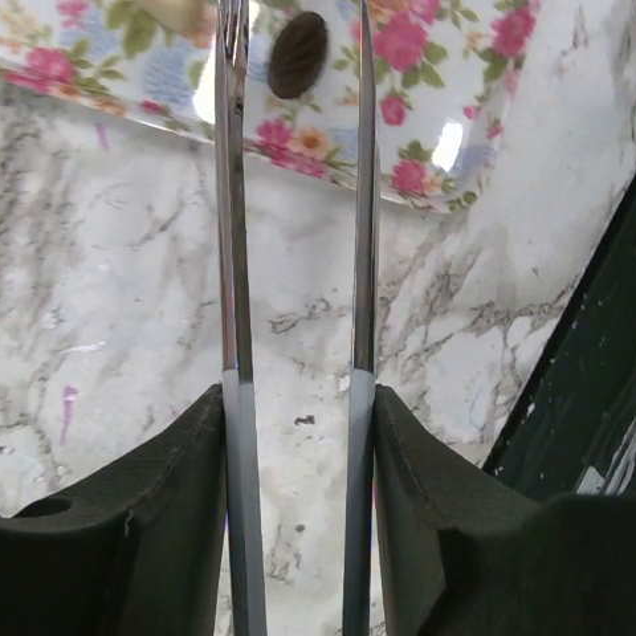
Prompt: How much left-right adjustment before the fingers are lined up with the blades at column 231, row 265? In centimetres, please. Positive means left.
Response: +1.6

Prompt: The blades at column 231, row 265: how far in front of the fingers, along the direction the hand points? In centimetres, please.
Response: 1.8

